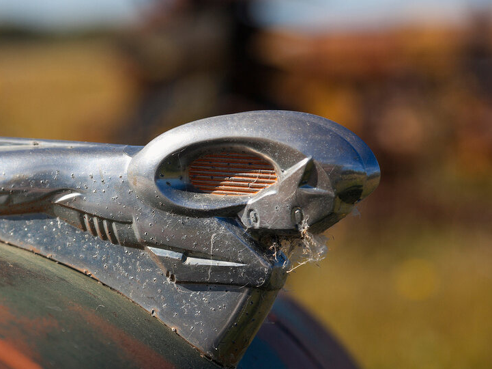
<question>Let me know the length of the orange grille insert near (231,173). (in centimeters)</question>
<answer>About 3.0cm.</answer>
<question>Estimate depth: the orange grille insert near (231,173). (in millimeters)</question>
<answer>Approximately 365mm.</answer>
